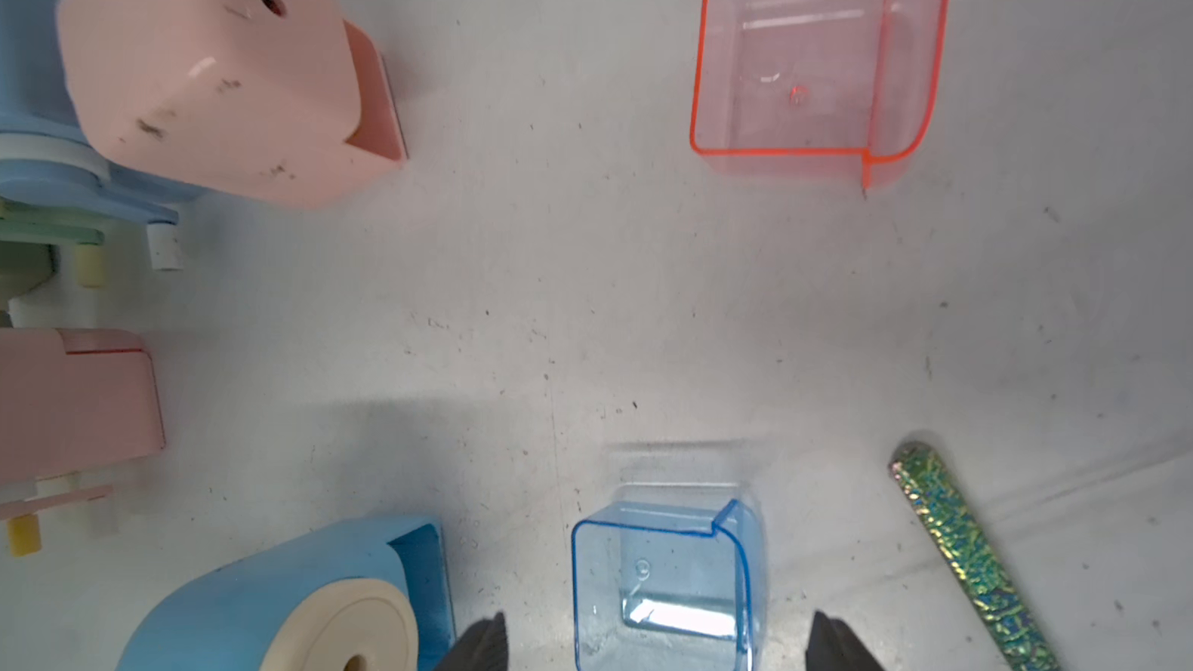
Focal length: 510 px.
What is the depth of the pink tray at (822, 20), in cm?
16.1
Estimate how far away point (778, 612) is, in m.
0.172
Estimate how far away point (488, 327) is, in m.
0.203
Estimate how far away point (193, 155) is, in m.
0.160
